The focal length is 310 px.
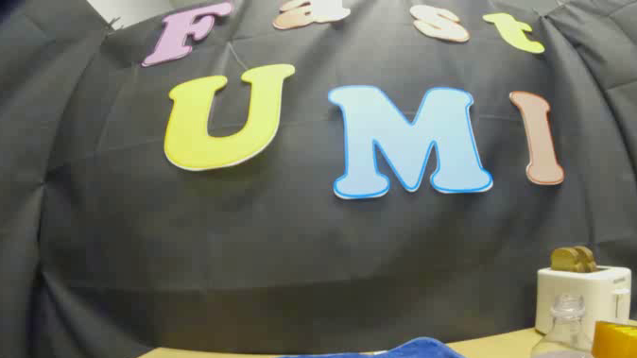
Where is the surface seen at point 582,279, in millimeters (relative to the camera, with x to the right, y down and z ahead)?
(459, 170, 350)

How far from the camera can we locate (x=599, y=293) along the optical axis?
31.4 centimetres

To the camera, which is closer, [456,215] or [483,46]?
[456,215]

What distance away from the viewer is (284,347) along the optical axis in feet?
1.919

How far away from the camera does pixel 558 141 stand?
2.207ft

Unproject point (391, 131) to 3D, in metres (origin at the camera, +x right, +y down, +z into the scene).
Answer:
(0.173, -0.135, 0.718)

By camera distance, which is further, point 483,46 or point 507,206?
point 483,46

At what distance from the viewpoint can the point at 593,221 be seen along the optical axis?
0.591 metres

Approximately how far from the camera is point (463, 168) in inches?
26.34

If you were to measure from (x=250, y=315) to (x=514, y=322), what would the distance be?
25.65 inches

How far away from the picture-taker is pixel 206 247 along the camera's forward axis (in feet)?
2.151

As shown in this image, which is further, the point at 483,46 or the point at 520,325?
the point at 483,46

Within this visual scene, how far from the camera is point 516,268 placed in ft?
1.933

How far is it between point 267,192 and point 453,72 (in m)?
0.638

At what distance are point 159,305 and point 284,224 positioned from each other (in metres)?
0.403

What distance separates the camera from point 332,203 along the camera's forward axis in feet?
2.206

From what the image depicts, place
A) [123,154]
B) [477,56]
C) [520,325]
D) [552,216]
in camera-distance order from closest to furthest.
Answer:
[520,325] < [552,216] < [123,154] < [477,56]

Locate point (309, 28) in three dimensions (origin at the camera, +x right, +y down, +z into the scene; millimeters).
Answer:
(-46, -553, 865)

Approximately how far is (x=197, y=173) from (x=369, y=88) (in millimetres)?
491

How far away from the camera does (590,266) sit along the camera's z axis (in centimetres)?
38.6

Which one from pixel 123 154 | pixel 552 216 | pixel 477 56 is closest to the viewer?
pixel 552 216

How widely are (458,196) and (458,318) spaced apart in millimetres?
332

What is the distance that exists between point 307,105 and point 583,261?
75.0cm
